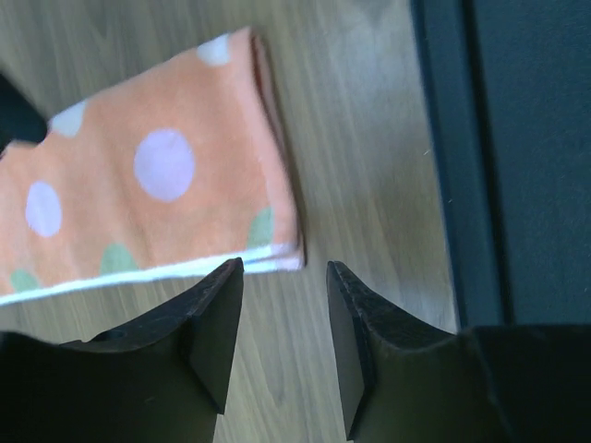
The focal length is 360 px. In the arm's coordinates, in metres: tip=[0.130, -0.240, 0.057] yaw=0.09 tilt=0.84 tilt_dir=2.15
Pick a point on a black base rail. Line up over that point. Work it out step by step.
Black base rail: pixel (517, 157)
Spot straight below the gripper: (328, 244)
Gap right in the image: about 0.082 m
Gap up in the image: about 0.045 m
Image right, in the arm's axes = (cos(yaw), sin(yaw)) = (cos(0.09), sin(0.09)) = (0.996, 0.090)
Image up, in the arm's axes = (-sin(yaw), cos(yaw)) = (-0.090, 0.996)
Move = gap right * image right + gap up * image up = 0.082 * (0.996, 0.090) + 0.045 * (-0.090, 0.996) = (0.078, 0.052) m
Goal = tip + move = (0.130, -0.240) + (0.078, 0.052) = (0.208, -0.188) m
Distance to move = sqrt(0.078^2 + 0.052^2) = 0.094 m
Already lined up (within 0.02 m)? 0.094 >= 0.02, so no
